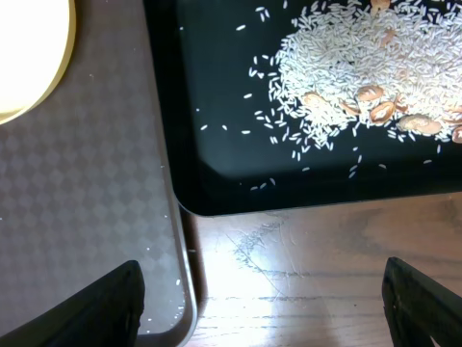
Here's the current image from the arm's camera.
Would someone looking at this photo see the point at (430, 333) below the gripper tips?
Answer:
yes
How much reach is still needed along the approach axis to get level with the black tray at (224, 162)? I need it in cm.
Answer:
16.6 centimeters
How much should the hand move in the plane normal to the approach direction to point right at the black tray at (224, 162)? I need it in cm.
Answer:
2.8 centimeters left, 2.9 centimeters down
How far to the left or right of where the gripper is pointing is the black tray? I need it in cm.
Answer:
2.8 centimeters left
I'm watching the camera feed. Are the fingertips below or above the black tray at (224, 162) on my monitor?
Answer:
below
